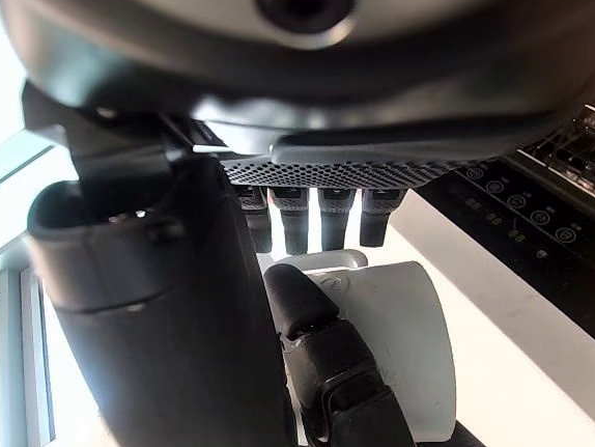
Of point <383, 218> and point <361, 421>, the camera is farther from point <383, 218>.
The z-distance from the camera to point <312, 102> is 4.7 centimetres.
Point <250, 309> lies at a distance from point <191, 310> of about 1.4 centimetres.
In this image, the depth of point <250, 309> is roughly 6.6 centimetres.
